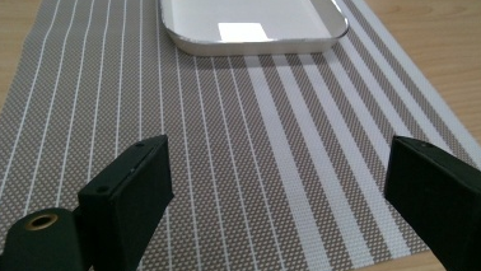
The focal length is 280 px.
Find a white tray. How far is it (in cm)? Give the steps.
Position in the image: (229, 18)
Edge pixels: (163, 19), (345, 19)
Span in the image = 345 - 163 = 182 px
True span ≈ 15.0 cm
Depth = focal length × true span / span in the image = 280 × 15.0 / 182 = 23.1 cm
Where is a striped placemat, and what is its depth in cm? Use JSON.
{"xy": [281, 124], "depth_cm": 18.1}
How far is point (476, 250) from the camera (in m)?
0.064
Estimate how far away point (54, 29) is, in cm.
20.1
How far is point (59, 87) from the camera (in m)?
0.173
